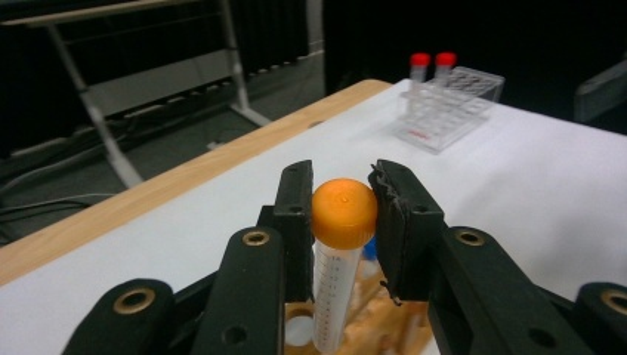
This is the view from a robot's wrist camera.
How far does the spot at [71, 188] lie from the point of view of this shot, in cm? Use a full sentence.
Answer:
The camera sees the spot at [71, 188] at a depth of 147.3 cm.
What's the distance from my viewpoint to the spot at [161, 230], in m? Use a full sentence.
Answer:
From the lens, the spot at [161, 230] is about 0.373 m away.
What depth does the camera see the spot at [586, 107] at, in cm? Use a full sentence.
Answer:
From the viewpoint of this photo, the spot at [586, 107] is 21.4 cm away.
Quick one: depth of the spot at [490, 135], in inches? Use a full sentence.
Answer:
The spot at [490, 135] is at a depth of 19.8 in.
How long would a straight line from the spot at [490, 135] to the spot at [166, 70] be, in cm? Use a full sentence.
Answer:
The vector from the spot at [490, 135] to the spot at [166, 70] has a length of 157.9 cm.
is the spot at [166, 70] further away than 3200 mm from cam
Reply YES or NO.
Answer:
NO.
